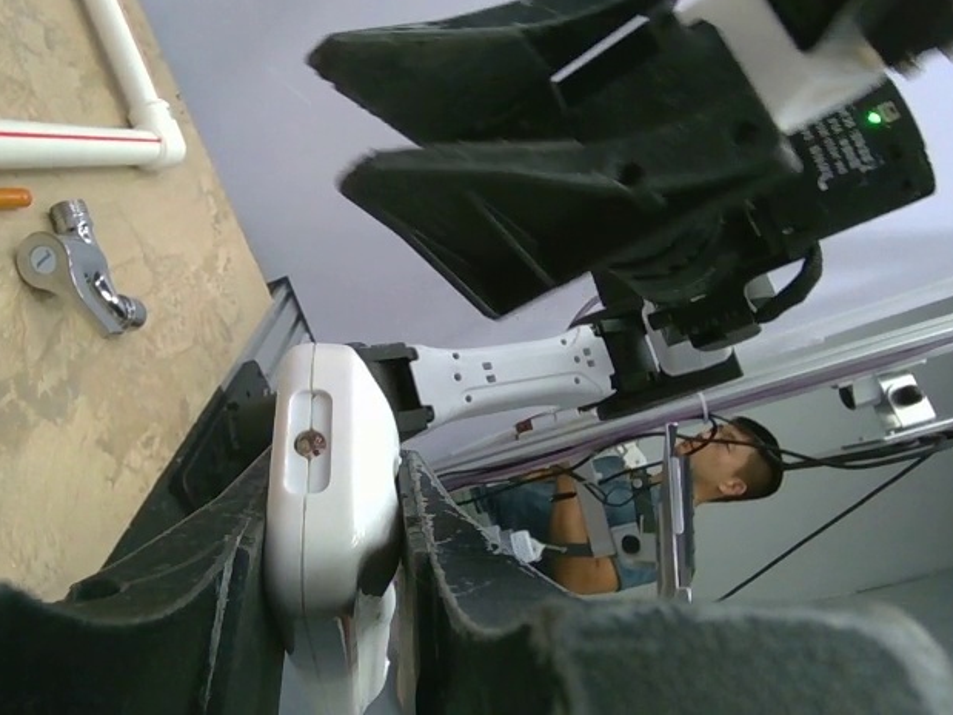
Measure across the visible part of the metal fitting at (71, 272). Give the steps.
Actual span ≈ 6.1 cm
Opposite edges: (48, 233), (108, 335)
Span in the image = √((108 - 48)² + (335 - 233)²) = 118 px
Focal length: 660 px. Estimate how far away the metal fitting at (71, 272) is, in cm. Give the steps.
Depth = focal length × actual span / span in the image = 660 × 6.1 / 118 = 34.1 cm
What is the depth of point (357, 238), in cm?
75.0
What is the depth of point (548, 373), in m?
0.540
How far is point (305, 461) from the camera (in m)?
0.103
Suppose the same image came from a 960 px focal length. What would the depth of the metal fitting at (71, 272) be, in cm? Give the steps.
Depth = focal length × actual span / span in the image = 960 × 6.1 / 118 = 49.6 cm
